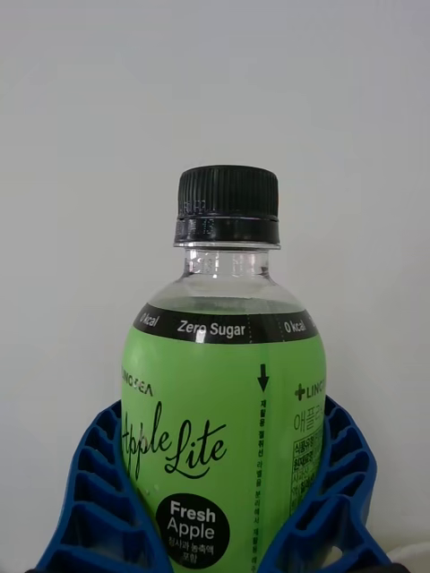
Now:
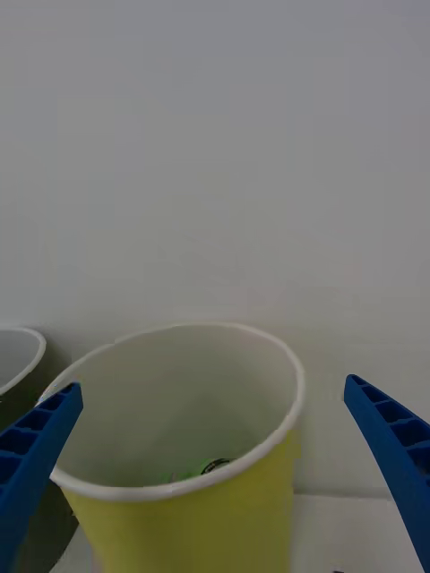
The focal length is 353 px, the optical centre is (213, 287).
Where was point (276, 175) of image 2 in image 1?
out of view
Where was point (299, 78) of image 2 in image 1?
out of view
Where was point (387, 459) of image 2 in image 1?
on the gripper
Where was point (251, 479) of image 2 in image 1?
out of view
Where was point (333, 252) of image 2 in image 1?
out of view
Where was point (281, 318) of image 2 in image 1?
out of view
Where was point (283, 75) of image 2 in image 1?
out of view
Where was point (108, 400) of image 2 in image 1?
out of view
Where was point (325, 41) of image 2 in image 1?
out of view
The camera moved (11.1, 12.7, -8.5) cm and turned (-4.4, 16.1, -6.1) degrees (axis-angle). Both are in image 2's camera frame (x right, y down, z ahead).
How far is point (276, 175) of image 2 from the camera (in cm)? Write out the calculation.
In image 1: out of view, so can't triangulate
Estimated depth: about 30.3 cm
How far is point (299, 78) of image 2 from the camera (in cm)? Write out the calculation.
In image 1: out of view, so can't triangulate
Estimated depth: about 27.5 cm
